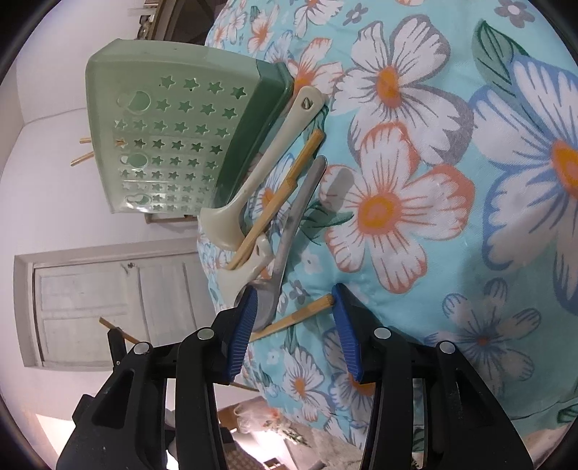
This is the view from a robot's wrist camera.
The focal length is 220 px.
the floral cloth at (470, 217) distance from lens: 0.053 m
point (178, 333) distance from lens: 1.432 m
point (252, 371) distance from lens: 0.231 m
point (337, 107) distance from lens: 0.092 m
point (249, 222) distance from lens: 0.180 m
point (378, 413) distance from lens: 0.044 m
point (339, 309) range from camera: 0.095 m
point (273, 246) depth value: 0.153 m
